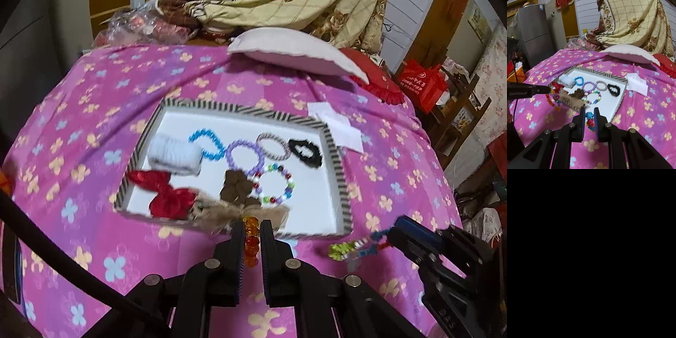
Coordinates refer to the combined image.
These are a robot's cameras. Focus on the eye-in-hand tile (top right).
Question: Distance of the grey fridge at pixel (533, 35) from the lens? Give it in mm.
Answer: 871

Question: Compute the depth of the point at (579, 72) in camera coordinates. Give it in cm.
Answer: 48.0

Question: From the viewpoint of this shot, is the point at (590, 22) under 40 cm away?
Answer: nope

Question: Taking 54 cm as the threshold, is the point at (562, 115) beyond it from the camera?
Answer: nope

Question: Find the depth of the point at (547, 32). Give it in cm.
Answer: 109.4

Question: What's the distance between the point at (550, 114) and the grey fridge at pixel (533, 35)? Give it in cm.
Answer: 138.2

